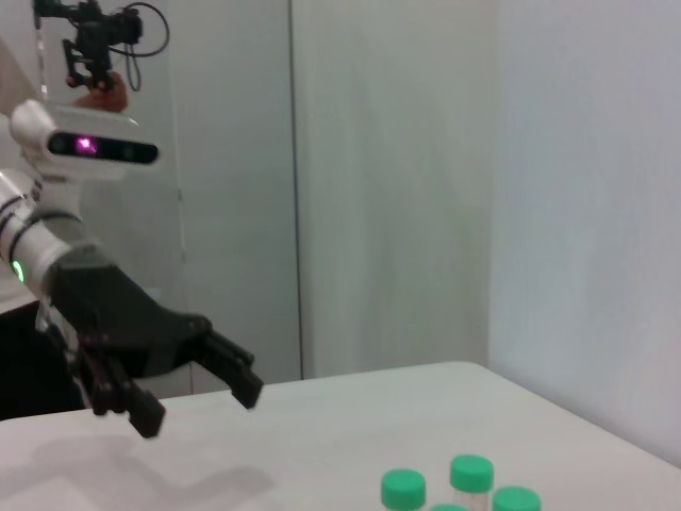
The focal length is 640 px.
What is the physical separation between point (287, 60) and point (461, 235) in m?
1.036

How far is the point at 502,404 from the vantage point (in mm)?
776

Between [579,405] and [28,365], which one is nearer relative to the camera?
[579,405]

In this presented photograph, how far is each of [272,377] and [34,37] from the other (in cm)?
119.2

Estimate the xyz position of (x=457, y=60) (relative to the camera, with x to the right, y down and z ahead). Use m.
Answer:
(0.188, -0.337, 1.110)

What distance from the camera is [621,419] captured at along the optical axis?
2.259 feet

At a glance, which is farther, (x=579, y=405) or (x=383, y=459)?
(x=579, y=405)

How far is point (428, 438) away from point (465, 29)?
2.310 feet

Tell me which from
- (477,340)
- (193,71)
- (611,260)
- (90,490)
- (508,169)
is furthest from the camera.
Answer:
(193,71)

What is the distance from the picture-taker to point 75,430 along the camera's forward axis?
2.240ft

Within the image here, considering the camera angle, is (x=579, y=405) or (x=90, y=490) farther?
(x=579, y=405)

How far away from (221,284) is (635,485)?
1577mm

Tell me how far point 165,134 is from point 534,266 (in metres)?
1.383

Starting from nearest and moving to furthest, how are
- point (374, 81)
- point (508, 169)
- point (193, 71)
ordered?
point (508, 169), point (374, 81), point (193, 71)

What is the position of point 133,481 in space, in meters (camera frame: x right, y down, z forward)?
(-0.189, 0.199, 0.576)

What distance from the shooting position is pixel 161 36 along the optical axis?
184.1 cm

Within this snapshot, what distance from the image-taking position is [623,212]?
661mm

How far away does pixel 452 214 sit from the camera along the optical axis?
1164mm

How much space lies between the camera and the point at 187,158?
1923mm

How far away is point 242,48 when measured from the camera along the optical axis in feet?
6.227

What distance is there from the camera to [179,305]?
1.992m

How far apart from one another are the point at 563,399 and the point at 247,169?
4.548ft

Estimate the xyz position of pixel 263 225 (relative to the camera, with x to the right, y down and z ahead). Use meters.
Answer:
(-0.262, -0.099, 2.005)
